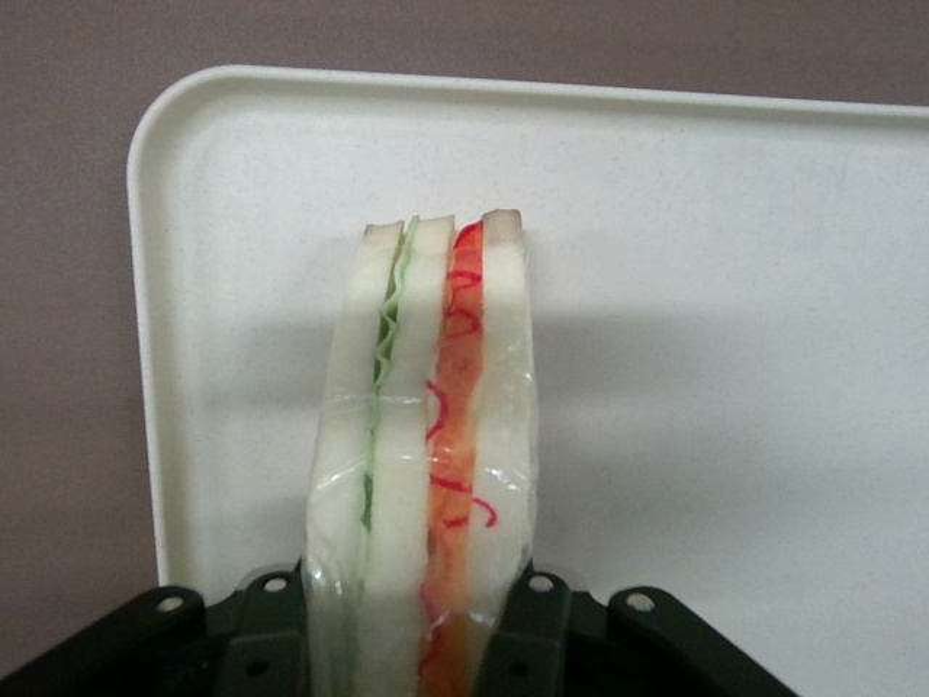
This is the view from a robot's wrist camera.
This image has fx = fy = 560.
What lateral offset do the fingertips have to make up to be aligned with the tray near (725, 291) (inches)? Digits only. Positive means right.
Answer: +4.1
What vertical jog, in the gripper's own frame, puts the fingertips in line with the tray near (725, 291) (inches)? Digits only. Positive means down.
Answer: -2.7
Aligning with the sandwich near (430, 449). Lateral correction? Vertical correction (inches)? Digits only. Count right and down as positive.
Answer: (+0.2, -1.6)
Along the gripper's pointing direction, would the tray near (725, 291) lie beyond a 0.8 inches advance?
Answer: yes
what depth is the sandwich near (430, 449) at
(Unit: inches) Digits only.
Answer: 4.5
